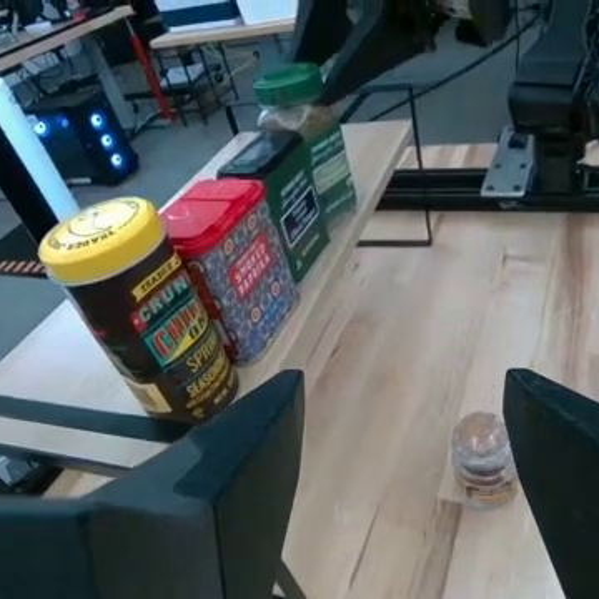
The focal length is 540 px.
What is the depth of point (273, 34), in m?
2.187
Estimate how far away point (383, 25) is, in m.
0.326
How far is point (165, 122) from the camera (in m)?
4.169
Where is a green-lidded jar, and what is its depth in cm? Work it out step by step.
Location: (287, 89)
Endpoints: (279, 70), (333, 220)
Span in pixels = √((333 − 279)² + (220 − 70)²) = 159 px
Physical span ≈ 10.2 cm
Distance = focal length × physical span / span in pixels = 540 × 10.2 / 159 = 34.6 cm
